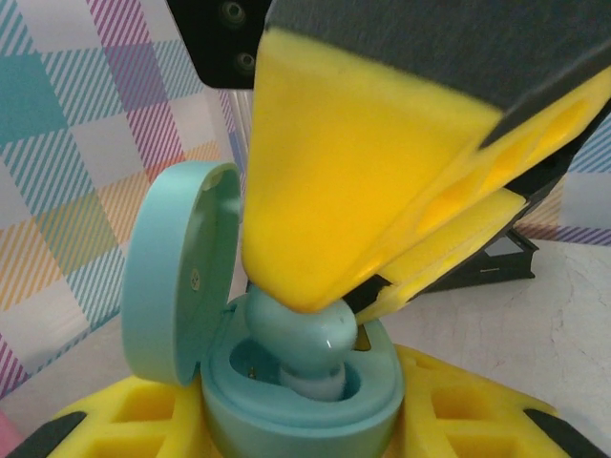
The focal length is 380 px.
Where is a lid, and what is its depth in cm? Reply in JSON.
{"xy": [177, 277], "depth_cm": 5.2}
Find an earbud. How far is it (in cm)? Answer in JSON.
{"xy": [304, 336], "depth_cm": 6.1}
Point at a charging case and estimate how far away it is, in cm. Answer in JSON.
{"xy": [315, 425], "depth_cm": 5.5}
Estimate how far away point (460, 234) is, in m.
0.08
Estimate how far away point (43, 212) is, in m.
0.46
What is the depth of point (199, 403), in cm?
6.3
